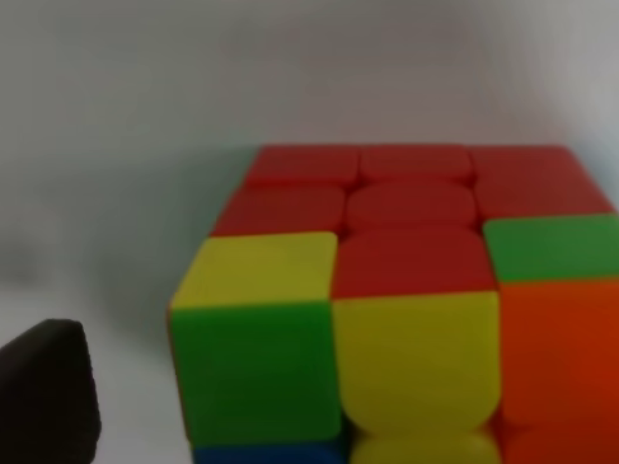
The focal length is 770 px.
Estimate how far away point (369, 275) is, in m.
0.088
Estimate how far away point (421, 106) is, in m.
0.133
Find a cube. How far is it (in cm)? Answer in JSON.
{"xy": [249, 303], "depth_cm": 8.3}
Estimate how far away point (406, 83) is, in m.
0.132
